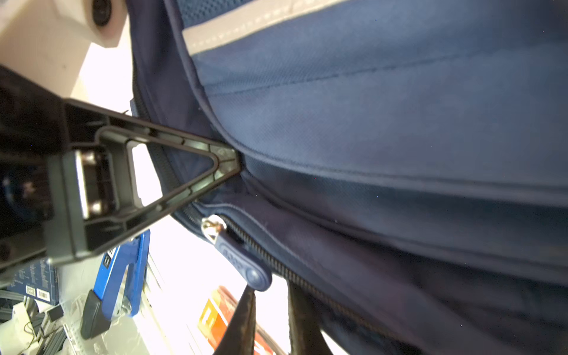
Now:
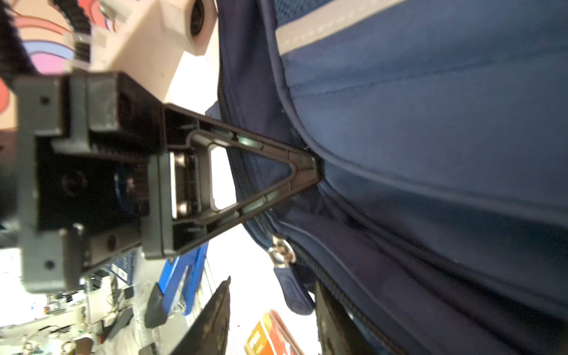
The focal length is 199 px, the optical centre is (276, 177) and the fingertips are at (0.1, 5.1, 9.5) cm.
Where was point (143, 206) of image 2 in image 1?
[48, 211]
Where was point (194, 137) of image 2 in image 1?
[104, 134]
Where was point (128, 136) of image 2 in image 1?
[13, 134]
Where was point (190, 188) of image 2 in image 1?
[107, 187]
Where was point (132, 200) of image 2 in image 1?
[32, 205]
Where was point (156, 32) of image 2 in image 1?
[49, 19]
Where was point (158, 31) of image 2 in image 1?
[51, 19]
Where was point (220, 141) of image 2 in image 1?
[138, 137]
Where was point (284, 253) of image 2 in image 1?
[214, 225]
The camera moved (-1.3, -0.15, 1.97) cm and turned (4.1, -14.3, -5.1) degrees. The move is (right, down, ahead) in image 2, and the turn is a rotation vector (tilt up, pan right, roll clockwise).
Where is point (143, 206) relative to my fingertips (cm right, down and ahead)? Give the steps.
Match in image 1: (48, 211)
Lens distortion: small
With the camera's turn undone = (48, 211) rotated by (-4.1, 14.3, 5.1) degrees = (135, 203)
Shift in x = 135 - 143 = -8 px, too small to triangulate
Depth ≈ 10.3 cm
Right of the camera = (x - centre x) × depth / focal length = (143 - 276) × 10.3 / 199 = -6.9 cm
Down from the camera = (y - centre y) × depth / focal length = (206 - 177) × 10.3 / 199 = 1.5 cm
Offset = (right, down, depth) - fingertips = (-6.9, 1.5, 10.3) - (0.1, 5.1, 9.5) = (-7.0, -3.6, 0.8) cm
Is that point where the fingertips would close? no
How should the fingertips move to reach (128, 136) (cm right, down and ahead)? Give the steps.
Match in image 1: (13, 134)
Lens distortion: small
With the camera's turn undone = (13, 134) rotated by (-4.1, 14.3, 5.1) degrees = (122, 141)
Shift in x = 122 - 128 = -6 px, too small to triangulate
Depth ≈ 8.0 cm
Right of the camera = (x - centre x) × depth / focal length = (128 - 276) × 8.0 / 199 = -5.9 cm
Down from the camera = (y - centre y) × depth / focal length = (136 - 177) × 8.0 / 199 = -1.6 cm
Offset = (right, down, depth) - fingertips = (-5.9, -1.6, 8.0) - (0.1, 5.1, 9.5) = (-6.0, -6.7, -1.5) cm
Is that point where the fingertips would close? no
